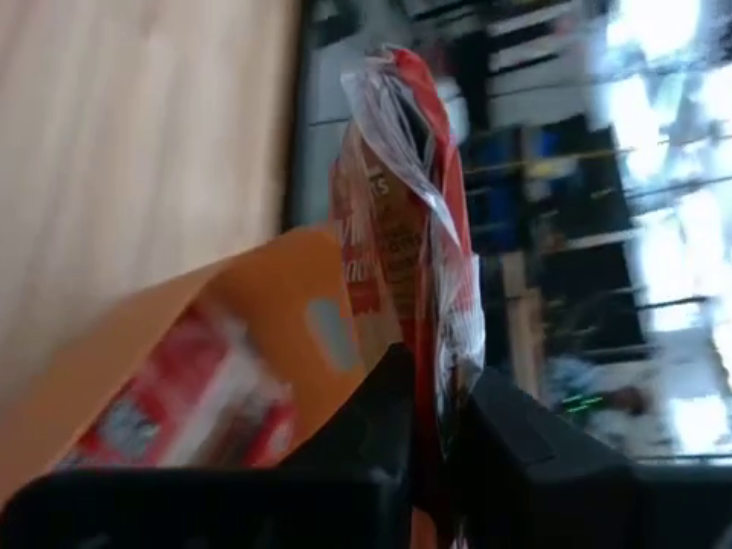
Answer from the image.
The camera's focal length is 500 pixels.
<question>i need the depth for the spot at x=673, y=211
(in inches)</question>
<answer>125.0 in.</answer>
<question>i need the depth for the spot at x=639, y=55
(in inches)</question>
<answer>137.3 in.</answer>
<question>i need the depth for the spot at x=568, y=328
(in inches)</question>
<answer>119.4 in.</answer>
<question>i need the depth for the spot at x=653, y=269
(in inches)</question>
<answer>123.0 in.</answer>
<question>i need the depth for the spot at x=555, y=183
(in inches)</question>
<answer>124.2 in.</answer>
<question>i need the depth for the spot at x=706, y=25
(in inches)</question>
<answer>130.9 in.</answer>
